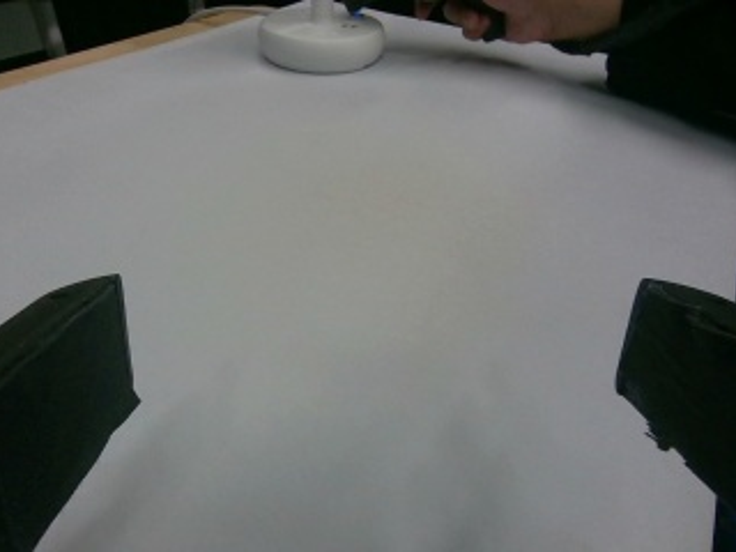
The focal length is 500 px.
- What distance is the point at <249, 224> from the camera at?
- Approx. 260 mm.
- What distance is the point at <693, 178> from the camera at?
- Approx. 335 mm.
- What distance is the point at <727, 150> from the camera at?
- Approx. 370 mm.
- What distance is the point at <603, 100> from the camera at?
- Approx. 431 mm.
